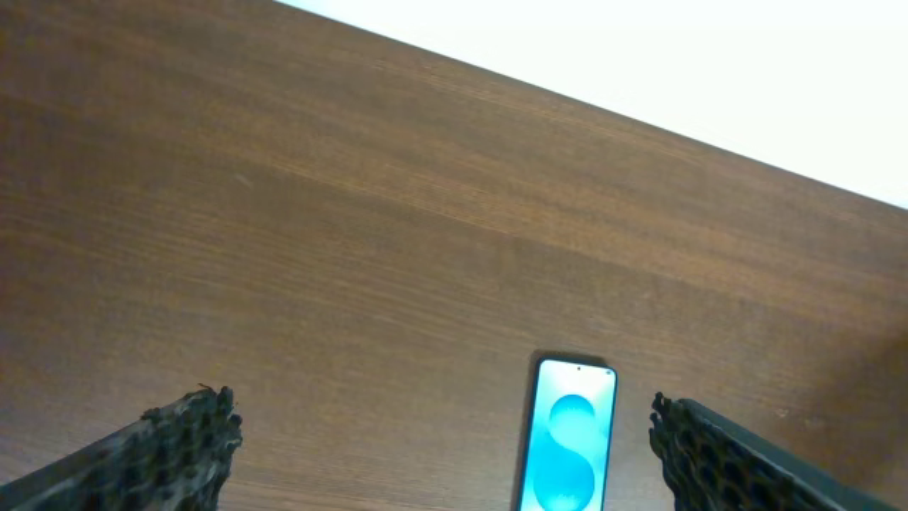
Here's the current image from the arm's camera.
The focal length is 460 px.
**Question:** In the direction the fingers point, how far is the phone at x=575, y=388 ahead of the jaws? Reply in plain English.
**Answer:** The remaining forward travel before the fingers are even with the phone at x=575, y=388 is 24.7 centimeters.

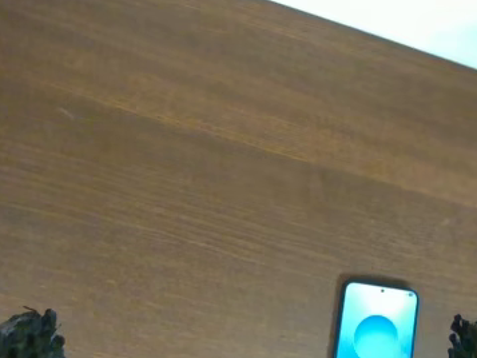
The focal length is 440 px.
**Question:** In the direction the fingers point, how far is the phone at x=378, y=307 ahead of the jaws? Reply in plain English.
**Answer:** The remaining forward travel before the fingers are even with the phone at x=378, y=307 is 24.8 centimeters.

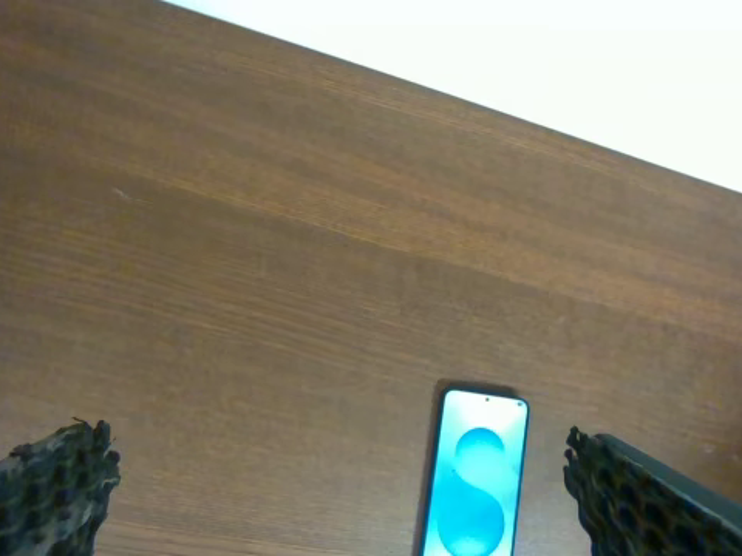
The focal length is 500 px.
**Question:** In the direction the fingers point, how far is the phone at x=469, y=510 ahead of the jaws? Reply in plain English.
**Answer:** The remaining forward travel before the fingers are even with the phone at x=469, y=510 is 20.7 centimeters.

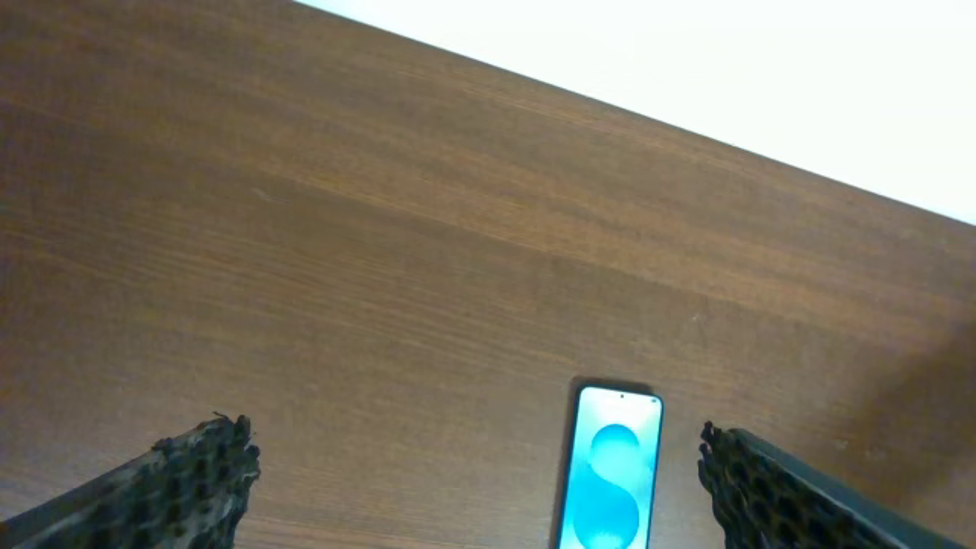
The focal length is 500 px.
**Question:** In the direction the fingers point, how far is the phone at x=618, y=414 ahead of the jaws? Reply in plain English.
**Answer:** The remaining forward travel before the fingers are even with the phone at x=618, y=414 is 24.8 centimeters.

